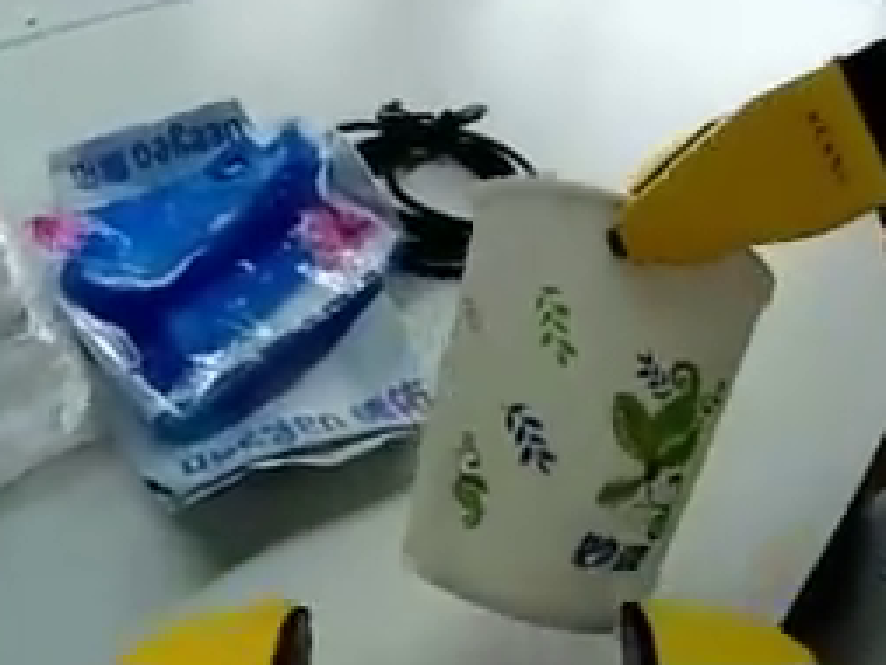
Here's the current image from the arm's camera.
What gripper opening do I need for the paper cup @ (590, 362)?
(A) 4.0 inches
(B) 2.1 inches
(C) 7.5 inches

(B) 2.1 inches

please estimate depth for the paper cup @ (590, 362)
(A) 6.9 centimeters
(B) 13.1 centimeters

(B) 13.1 centimeters

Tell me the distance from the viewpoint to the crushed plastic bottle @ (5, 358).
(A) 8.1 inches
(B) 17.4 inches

(A) 8.1 inches

